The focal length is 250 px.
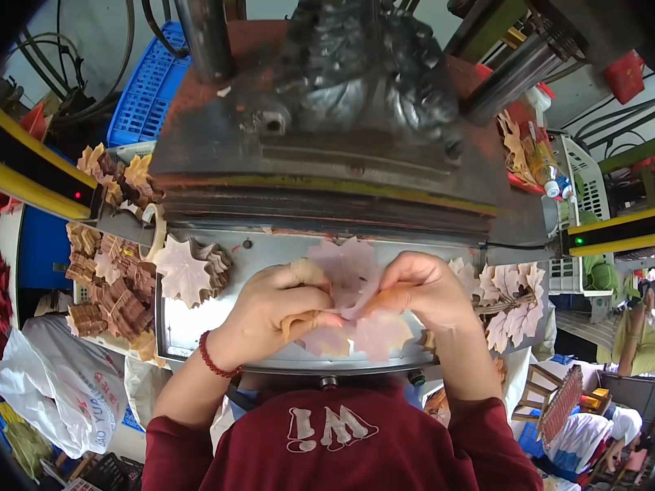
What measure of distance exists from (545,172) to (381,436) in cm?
50.7

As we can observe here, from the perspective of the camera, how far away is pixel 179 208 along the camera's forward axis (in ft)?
0.953

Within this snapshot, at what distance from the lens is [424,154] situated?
0.222 meters

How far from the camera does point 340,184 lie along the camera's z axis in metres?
0.271

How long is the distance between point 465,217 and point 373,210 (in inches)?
5.62

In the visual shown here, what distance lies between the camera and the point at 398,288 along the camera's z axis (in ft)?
0.752

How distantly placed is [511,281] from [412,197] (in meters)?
0.277

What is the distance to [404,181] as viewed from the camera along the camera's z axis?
266 millimetres

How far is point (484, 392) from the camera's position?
241 mm

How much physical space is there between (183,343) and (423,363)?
0.380 meters

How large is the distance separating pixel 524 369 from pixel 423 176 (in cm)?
79.5

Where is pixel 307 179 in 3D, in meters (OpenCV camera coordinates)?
(-0.022, -0.071, 0.266)

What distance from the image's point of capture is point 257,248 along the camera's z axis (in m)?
0.344

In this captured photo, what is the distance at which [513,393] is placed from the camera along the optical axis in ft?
1.902

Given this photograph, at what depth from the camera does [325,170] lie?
0.836 ft

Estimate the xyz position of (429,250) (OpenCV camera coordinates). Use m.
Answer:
(0.168, 0.008, 0.390)

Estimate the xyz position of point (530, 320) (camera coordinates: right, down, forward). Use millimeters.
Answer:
(408, 150, 369)
